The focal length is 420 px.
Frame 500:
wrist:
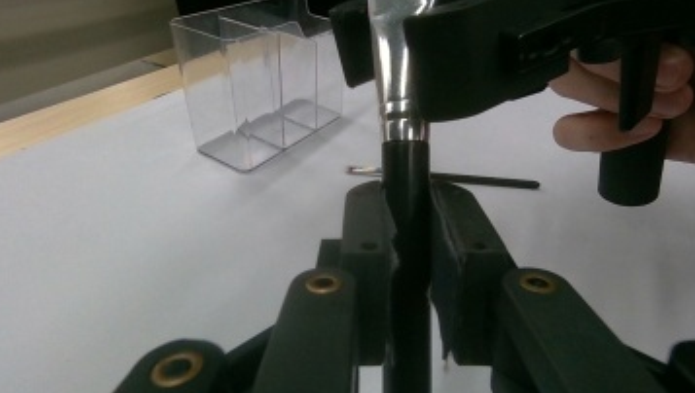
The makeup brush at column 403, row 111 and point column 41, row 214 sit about 278 millimetres from each other.
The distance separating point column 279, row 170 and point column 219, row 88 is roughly 74 millimetres.
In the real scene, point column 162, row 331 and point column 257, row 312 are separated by 46 millimetres, point to point.
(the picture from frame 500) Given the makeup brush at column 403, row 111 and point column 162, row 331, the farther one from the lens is point column 162, row 331.
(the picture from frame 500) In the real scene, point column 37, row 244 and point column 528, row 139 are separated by 377 millimetres, point to point.
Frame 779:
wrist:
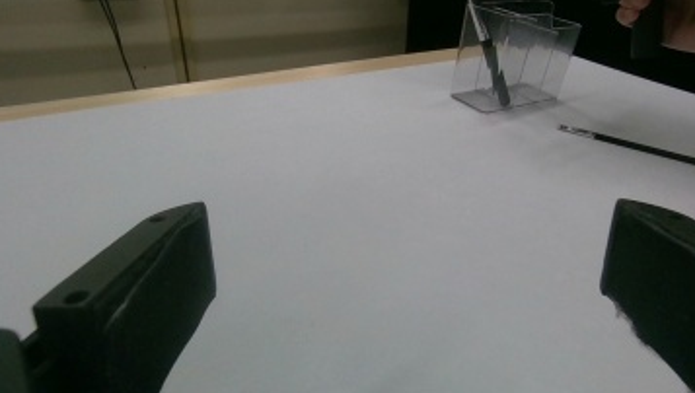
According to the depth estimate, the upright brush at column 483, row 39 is 412 millimetres from the camera.
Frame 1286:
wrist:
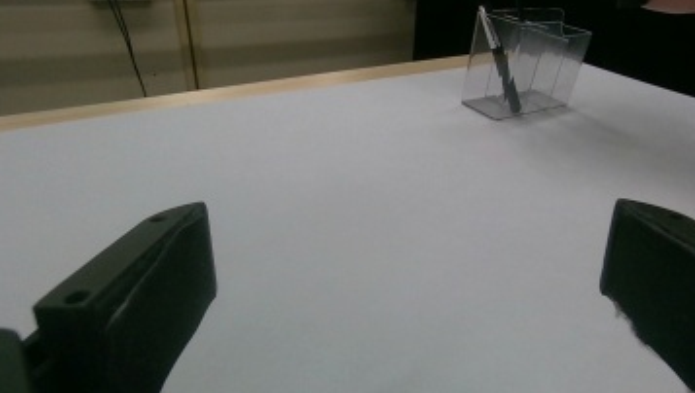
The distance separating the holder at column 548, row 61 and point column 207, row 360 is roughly 423 millimetres.
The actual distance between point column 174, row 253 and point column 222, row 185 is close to 245 millimetres.
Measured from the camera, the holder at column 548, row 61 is 432 millimetres away.
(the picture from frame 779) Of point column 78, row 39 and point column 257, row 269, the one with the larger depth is point column 78, row 39.
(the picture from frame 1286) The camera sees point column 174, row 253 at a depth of 77 millimetres.
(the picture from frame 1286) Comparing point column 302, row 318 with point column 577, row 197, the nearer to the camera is point column 302, row 318.
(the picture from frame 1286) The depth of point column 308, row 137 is 387 millimetres.
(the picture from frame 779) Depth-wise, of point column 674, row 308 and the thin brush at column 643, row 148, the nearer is point column 674, row 308.
